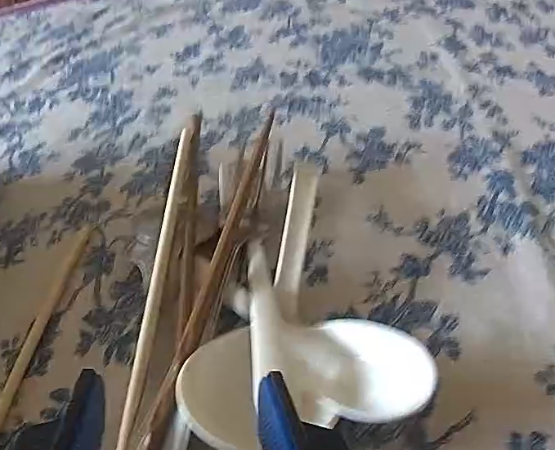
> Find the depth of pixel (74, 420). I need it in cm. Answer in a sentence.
Pixel (74, 420) lies at roughly 8.8 cm from the camera.
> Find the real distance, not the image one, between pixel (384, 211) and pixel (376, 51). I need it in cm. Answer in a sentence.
Pixel (384, 211) and pixel (376, 51) are 19.8 cm apart.
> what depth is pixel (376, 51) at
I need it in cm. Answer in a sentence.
Pixel (376, 51) is at a depth of 39.1 cm.
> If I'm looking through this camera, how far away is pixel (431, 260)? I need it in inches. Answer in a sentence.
The z-distance from the camera to pixel (431, 260) is 8.7 in.
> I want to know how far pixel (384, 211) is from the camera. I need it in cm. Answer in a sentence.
Looking through the camera, pixel (384, 211) is about 24.8 cm away.
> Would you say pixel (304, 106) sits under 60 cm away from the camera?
yes
